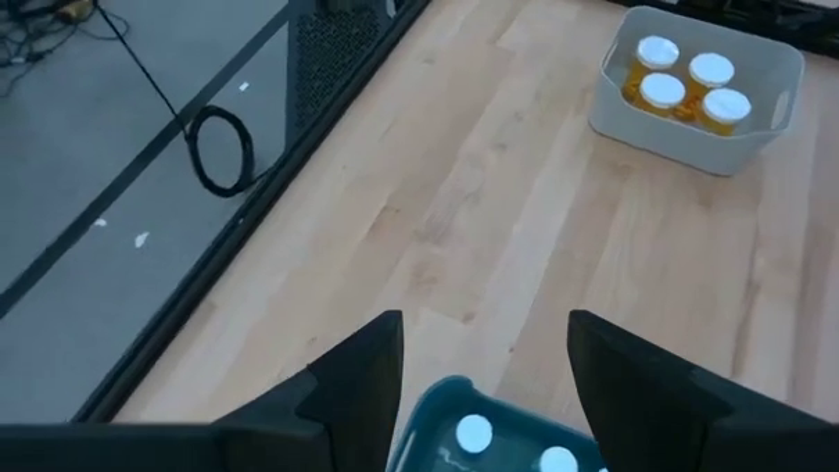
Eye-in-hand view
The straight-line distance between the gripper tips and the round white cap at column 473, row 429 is 0.25 metres.
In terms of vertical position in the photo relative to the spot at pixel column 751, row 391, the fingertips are further up.
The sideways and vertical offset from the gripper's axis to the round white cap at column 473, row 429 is 0.01 metres right and 0.18 metres down.
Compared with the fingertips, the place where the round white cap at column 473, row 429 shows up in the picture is lower.
